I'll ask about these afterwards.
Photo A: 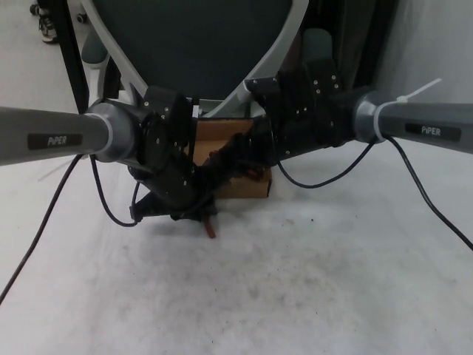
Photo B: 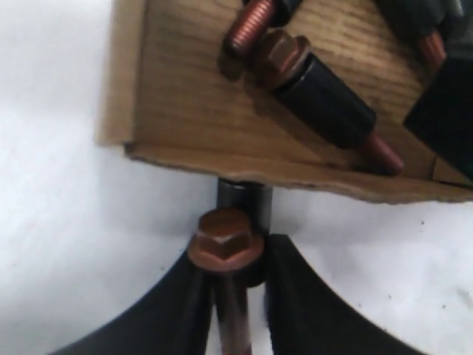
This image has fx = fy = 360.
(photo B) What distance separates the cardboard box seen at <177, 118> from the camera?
11.1 cm or so.
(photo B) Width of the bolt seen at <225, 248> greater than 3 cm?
no
